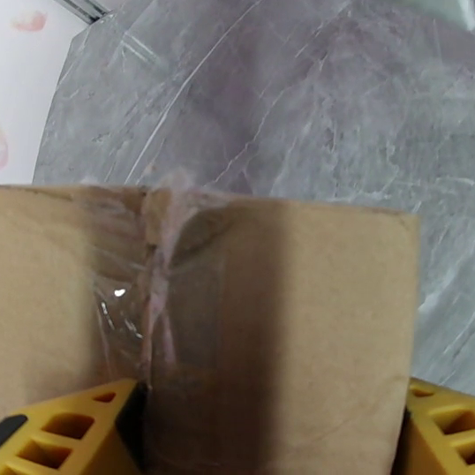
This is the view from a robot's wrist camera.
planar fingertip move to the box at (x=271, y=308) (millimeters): 1 left and 36 up
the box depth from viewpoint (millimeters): 70
